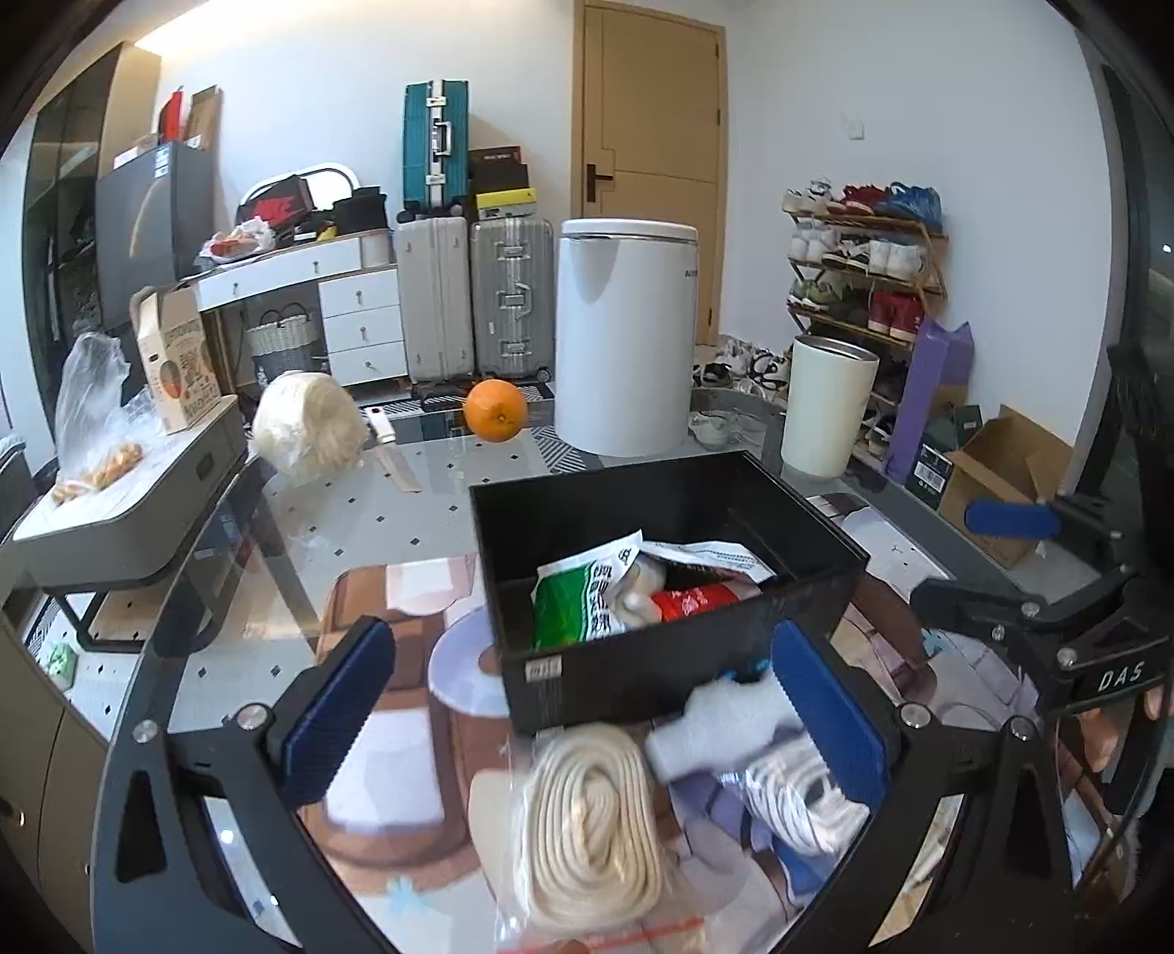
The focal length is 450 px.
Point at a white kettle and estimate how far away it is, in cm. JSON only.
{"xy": [624, 331], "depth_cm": 37.9}
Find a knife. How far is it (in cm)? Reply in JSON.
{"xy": [389, 456], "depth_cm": 42.7}
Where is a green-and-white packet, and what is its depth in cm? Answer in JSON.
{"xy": [580, 595], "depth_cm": 21.8}
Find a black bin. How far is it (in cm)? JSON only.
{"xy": [661, 661], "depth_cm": 16.6}
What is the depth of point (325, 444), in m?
0.371
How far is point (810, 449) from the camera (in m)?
0.379
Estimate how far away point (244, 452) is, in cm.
95.4
